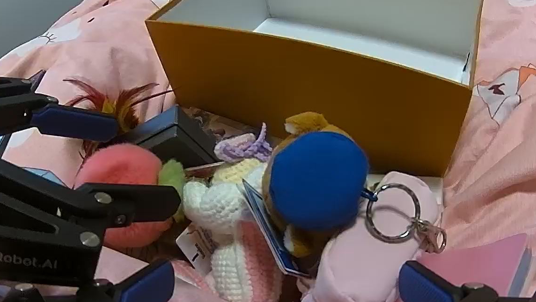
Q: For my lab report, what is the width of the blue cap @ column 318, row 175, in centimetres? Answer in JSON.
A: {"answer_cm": 4.4}
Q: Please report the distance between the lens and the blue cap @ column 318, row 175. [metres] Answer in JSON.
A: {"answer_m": 0.161}
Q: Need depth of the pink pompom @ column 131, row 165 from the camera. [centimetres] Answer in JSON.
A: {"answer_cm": 23.2}
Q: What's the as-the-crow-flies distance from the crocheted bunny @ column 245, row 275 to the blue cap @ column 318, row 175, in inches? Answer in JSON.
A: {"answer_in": 4.0}
